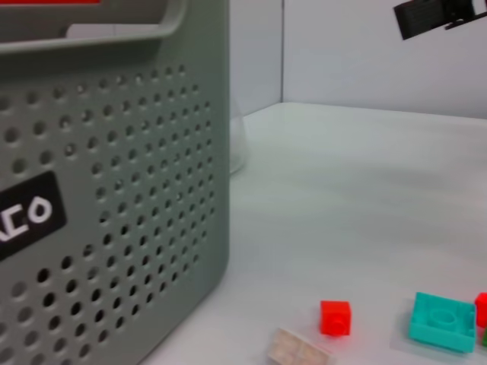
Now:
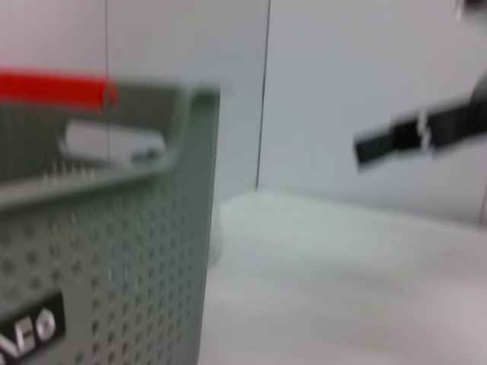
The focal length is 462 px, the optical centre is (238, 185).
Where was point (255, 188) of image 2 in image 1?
[280, 102]
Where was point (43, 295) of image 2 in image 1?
[35, 178]
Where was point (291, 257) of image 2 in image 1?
[323, 160]
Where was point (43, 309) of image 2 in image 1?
[36, 197]
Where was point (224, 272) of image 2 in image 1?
[252, 180]
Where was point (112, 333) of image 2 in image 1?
[125, 223]
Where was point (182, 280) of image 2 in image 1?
[200, 172]
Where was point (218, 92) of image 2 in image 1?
out of view
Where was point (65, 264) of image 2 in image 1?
[56, 143]
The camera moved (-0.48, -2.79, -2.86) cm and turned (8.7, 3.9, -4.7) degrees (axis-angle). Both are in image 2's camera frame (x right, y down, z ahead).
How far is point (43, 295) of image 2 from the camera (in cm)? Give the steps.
Same point in image 1: (35, 178)
Lens distortion: small
Without the rotation = (35, 178) rotated by (-8.7, -3.9, 4.7) degrees = (-7, 231)
Disparity in y = 231 − 295 = -64 px
Pixels from centre = 231 − 185 = 46 px
Depth = (focal length × move down − pixels from centre × move ahead) ÷ disparity = (462 × (-2.79) − 46 × (-2.86)) ÷ (-64) = (-1288.98 − (-131.56)) ÷ (-64) = -1157.42 ÷ (-64) = 18.1 cm
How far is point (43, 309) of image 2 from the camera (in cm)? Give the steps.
Same point in image 1: (36, 197)
Lens distortion: small
Without the rotation = (36, 197) rotated by (-8.7, -3.9, 4.7) degrees = (-9, 251)
Disparity in y = 251 − 309 = -58 px
Pixels from centre = 251 − 185 = 66 px
Depth = (focal length × move down − pixels from centre × move ahead) ÷ disparity = (462 × (-2.79) − 66 × (-2.86)) ÷ (-58) = (-1288.98 − (-188.76)) ÷ (-58) = -1100.22 ÷ (-58) = 19.0 cm
